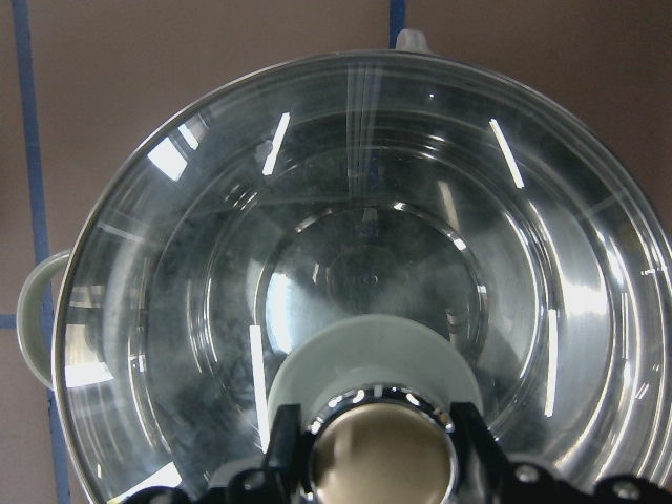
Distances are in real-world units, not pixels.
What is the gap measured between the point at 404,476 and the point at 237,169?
0.149 meters

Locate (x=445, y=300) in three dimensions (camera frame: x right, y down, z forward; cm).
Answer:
(6.1, 3.1, 28.7)

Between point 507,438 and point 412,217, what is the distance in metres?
0.130

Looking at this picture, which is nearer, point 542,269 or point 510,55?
point 542,269

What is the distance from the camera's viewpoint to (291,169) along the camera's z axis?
0.248 m

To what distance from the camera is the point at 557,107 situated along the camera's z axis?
174mm

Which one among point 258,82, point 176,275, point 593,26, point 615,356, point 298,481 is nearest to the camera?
point 298,481

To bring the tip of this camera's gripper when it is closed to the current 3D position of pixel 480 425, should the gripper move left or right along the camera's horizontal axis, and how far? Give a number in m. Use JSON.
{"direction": "right", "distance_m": 0.028}

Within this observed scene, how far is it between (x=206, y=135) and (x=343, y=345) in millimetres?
100

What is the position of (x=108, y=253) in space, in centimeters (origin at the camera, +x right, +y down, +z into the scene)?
(-9.2, 0.2, 19.0)

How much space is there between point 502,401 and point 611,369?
0.078 m

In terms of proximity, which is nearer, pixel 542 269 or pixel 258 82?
pixel 258 82

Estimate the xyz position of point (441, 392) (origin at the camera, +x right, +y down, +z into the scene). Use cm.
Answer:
(3.1, 4.4, 15.0)

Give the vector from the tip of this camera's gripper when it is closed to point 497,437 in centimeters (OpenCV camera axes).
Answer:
(7.4, 4.3, 10.5)

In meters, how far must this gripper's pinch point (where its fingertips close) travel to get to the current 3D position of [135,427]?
0.113

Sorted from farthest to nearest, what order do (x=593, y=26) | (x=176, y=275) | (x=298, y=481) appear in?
(x=593, y=26), (x=176, y=275), (x=298, y=481)

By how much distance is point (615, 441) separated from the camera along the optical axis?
7.89 inches

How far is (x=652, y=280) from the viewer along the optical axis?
0.182 metres

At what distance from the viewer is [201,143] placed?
0.192 meters

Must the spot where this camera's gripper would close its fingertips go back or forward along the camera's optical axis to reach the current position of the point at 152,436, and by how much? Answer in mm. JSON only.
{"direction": "forward", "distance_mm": 56}

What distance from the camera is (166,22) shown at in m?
0.306

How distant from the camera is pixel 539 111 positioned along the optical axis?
0.585ft

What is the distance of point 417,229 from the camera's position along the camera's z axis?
28.1cm

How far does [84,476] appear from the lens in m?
0.189

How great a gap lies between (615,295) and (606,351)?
27 millimetres

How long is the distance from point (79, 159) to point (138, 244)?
15.9 cm
